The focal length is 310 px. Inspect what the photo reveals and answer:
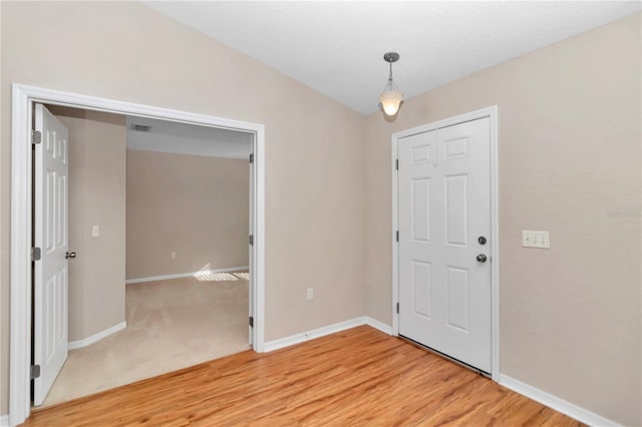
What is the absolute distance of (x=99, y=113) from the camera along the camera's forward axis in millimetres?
3268

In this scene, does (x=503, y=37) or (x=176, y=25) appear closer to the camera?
(x=503, y=37)

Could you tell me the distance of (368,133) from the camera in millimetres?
3652

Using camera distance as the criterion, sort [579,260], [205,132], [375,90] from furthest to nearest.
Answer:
[205,132] > [375,90] > [579,260]

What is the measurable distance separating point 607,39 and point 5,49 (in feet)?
12.2

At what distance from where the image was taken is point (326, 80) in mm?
3090

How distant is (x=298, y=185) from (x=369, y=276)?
1385 mm

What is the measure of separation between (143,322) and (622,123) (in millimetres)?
4711

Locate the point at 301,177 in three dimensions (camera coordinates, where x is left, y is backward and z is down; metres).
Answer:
(0.20, -3.22, -0.37)

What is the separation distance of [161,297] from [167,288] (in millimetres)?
601

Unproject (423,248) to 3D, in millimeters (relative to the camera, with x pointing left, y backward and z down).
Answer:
(-1001, -3016, 337)

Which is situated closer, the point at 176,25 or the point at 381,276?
the point at 176,25

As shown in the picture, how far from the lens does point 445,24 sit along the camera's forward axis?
208cm

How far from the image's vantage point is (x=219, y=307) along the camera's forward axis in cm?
432

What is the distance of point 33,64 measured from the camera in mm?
2000

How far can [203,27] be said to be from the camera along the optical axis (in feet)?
8.43

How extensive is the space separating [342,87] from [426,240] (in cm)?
175

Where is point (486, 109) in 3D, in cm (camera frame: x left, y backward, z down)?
(-133, -249, -84)

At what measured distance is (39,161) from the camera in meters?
2.11

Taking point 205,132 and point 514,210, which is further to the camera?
point 205,132

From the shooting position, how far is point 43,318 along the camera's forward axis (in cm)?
219

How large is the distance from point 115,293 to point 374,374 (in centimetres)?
292

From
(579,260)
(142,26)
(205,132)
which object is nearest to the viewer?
(579,260)
